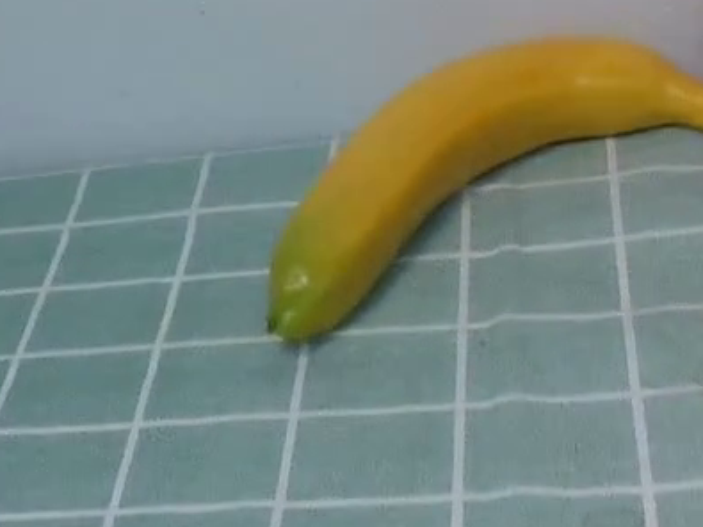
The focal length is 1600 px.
> Camera distance of the point at (522, 15)? In mm, please.
Approx. 588 mm
> Let me know the depth of the point at (371, 200). In mm, please.
Approx. 515 mm
> Can you tell how far the point at (267, 317) is from the camera? In mm, please.
Approx. 512 mm
> is the camera less than 300 mm away from the point at (460, 456)
Yes or no?
No
> What's the z-distance of the point at (9, 75) from the camera? In mm, please.
Approx. 602 mm
> Less than 890 mm between the lens and the point at (474, 465)? Yes or no?
Yes
